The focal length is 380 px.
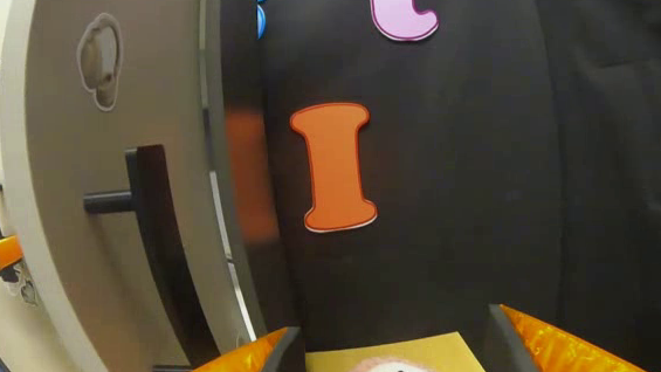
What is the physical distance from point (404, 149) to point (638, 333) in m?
0.886

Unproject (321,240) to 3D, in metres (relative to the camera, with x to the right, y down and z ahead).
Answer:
(-0.024, 0.144, 0.868)

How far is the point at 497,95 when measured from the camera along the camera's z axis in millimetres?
898

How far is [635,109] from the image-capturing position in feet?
2.324

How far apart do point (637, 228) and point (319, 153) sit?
33.45 inches

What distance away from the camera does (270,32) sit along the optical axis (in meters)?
0.823

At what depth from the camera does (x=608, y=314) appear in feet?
2.620

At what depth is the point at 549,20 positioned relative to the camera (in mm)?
907

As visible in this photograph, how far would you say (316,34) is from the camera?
2.739 feet

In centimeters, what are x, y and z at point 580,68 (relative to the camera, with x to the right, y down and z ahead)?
(71.9, -38.8, 86.2)

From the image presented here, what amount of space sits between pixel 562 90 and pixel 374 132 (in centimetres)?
59.8

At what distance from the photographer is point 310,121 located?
0.836 m

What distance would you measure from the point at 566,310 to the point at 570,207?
38.2cm

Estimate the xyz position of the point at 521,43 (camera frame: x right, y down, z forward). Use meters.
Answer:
(0.534, -0.462, 0.897)

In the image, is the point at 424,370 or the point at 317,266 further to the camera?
the point at 317,266

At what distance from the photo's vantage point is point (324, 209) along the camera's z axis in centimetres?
85.5

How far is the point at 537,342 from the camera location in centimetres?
10.8

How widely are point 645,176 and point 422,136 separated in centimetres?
60.4

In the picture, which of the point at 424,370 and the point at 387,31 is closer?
the point at 424,370

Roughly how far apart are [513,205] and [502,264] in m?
0.190
